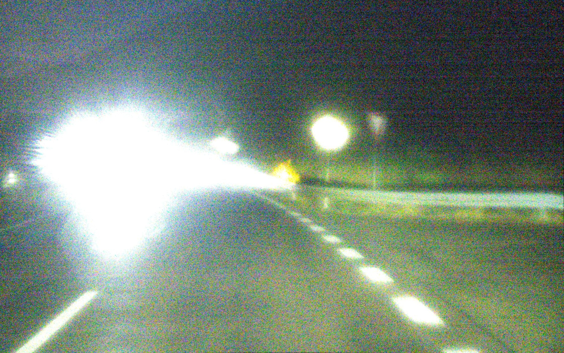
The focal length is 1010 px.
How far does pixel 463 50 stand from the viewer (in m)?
34.9

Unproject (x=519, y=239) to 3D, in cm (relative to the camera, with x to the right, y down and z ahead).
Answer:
(450, 125, 1892)

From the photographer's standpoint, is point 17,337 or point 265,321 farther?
point 265,321

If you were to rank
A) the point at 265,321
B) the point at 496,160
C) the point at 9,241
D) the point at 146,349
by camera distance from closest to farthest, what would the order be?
the point at 146,349 < the point at 265,321 < the point at 9,241 < the point at 496,160

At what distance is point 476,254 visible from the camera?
653 inches

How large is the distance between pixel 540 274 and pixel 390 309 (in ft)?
12.5

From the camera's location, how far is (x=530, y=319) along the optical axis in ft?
31.4

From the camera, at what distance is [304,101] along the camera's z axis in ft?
120

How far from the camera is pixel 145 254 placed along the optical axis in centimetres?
1612

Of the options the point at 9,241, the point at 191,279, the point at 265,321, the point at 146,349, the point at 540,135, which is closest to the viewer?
the point at 146,349

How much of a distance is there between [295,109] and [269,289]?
25287mm

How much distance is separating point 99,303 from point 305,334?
114 inches

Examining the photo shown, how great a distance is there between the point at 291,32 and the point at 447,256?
21341 millimetres

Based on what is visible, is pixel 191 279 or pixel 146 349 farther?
pixel 191 279

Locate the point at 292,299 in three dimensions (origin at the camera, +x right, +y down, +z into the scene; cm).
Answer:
(14, 137, 1101)

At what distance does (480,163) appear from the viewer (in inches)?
1349

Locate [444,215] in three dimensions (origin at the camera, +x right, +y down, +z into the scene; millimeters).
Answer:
(4125, 1062, 25268)

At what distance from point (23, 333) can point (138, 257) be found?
669cm

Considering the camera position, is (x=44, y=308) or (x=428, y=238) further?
(x=428, y=238)

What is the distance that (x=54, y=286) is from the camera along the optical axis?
476 inches

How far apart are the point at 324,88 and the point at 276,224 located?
523 cm

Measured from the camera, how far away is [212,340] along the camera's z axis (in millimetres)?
8594

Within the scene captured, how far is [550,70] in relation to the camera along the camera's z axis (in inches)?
1188
